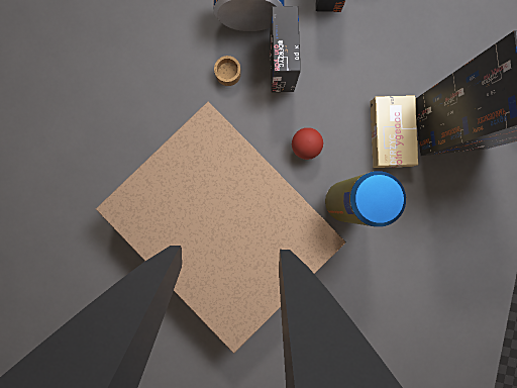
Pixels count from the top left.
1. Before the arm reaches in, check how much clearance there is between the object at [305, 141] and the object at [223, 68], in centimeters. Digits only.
10.3
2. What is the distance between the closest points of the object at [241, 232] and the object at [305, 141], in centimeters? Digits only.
3.6
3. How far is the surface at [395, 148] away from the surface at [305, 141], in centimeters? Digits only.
11.6
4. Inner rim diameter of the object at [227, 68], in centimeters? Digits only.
2.7
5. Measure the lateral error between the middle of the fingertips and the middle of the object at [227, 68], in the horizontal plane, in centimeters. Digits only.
19.9
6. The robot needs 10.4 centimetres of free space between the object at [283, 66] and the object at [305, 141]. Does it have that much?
No
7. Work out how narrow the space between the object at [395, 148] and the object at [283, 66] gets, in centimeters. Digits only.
10.1
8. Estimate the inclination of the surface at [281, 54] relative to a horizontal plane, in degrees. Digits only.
0
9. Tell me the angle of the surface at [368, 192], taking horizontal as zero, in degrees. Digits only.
0
